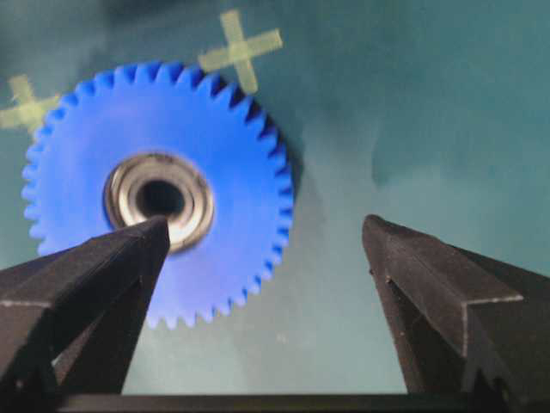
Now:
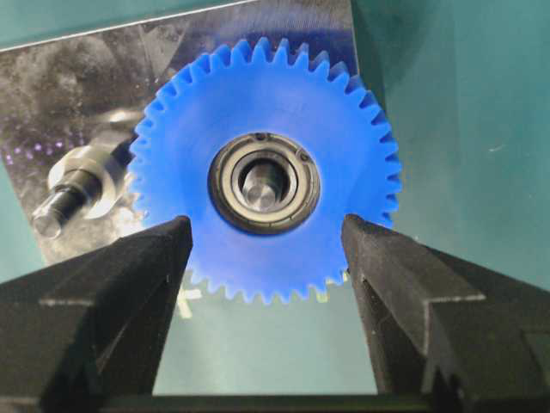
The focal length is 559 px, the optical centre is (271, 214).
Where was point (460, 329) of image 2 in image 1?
on the gripper
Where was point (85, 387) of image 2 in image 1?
on the gripper
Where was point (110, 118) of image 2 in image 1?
out of view
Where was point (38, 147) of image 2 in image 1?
out of view
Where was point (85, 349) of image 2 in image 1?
on the gripper
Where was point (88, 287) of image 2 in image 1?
on the gripper
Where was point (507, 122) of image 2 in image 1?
out of view
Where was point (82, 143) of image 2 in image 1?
out of view
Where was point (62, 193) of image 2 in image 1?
out of view
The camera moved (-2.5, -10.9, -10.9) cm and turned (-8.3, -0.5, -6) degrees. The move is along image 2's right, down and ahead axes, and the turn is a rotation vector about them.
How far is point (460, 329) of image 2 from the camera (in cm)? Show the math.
Same point in image 1: it moves with the camera, so can't triangulate
Estimated depth ≈ 8.2 cm
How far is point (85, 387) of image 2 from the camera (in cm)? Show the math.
Same point in image 1: it moves with the camera, so can't triangulate
Estimated depth ≈ 9.1 cm
